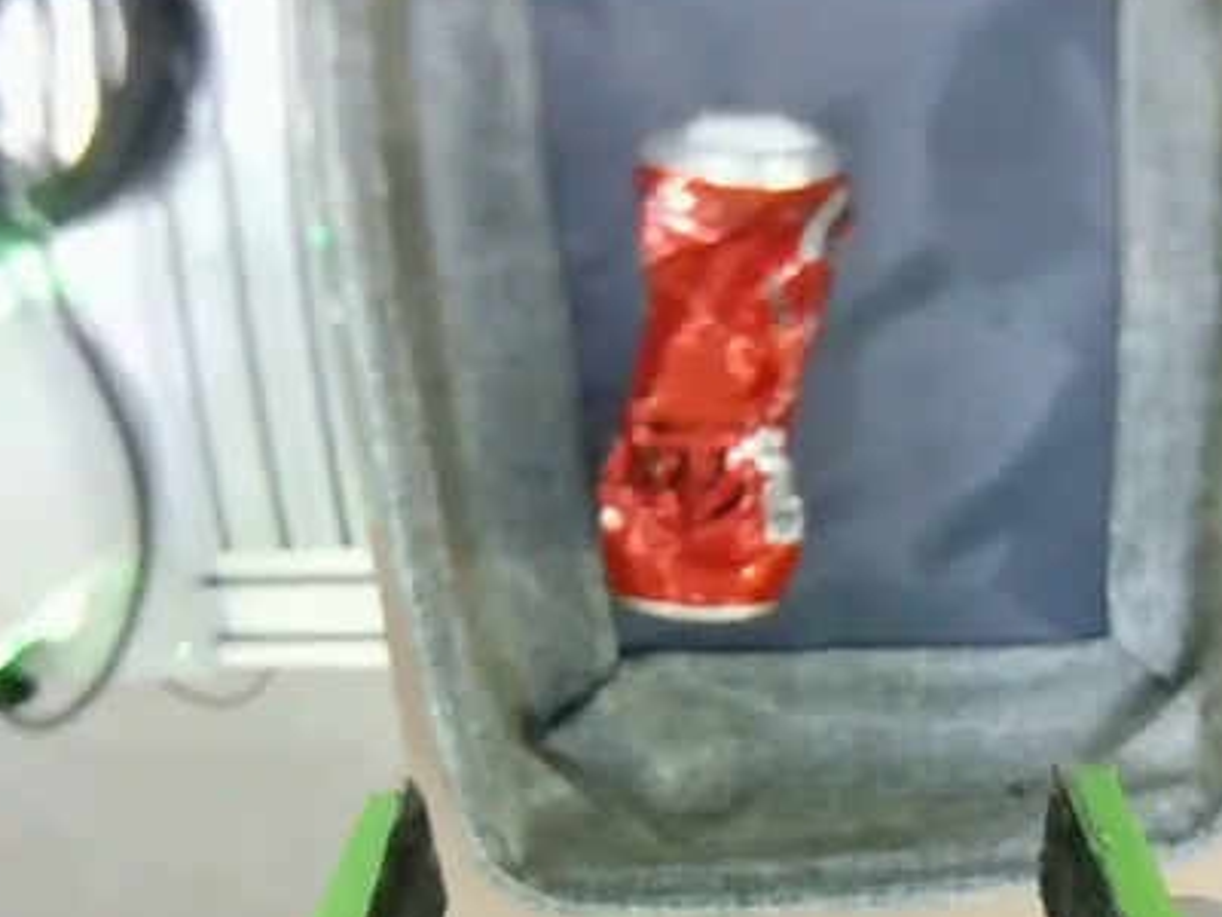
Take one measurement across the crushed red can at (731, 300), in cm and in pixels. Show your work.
Real size ≈ 12.5 cm
Endpoints: (691, 618), (755, 114)
Size in the image = √((755 − 691)² + (618 − 114)²) = 508 px
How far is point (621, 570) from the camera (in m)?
0.285
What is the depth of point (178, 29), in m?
0.392
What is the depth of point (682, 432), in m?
0.272
